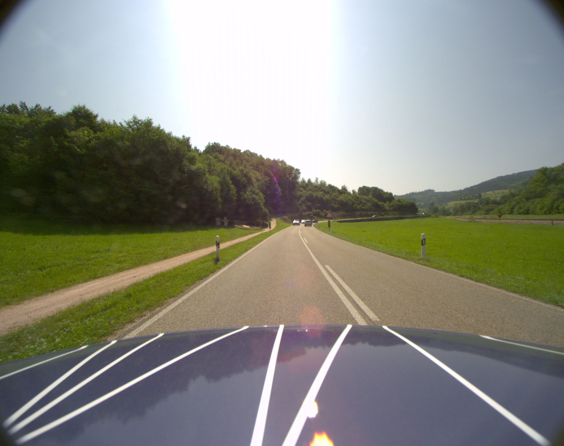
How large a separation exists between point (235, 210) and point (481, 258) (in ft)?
141

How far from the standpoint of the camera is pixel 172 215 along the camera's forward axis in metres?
29.3

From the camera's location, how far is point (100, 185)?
75.3ft

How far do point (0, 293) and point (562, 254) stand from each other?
69.5ft

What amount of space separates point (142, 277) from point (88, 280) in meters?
1.46

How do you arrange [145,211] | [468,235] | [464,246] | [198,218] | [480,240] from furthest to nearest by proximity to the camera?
[198,218] → [145,211] → [468,235] → [480,240] → [464,246]

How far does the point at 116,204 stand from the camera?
23.1 metres

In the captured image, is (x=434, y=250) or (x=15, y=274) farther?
(x=434, y=250)

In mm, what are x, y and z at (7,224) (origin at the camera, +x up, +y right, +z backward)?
(-142, -25122, -18245)

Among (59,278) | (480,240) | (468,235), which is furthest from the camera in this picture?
(468,235)

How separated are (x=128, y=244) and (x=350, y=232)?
29.0m

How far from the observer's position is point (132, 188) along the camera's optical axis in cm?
2593

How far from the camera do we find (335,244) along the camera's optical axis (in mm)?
14351

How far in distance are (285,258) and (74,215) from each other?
32154 millimetres

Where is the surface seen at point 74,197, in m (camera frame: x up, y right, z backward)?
(2.73, -22.61, -21.81)

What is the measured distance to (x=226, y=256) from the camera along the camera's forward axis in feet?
32.1

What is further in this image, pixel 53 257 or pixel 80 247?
pixel 80 247

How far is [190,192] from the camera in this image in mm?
31664

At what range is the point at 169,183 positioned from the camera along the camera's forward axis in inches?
1121

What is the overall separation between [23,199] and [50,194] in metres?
2.70

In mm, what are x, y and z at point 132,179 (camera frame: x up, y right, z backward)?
(5708, -19791, -26376)

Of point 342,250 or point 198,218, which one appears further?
point 198,218

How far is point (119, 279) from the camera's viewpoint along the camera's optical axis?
6.56m
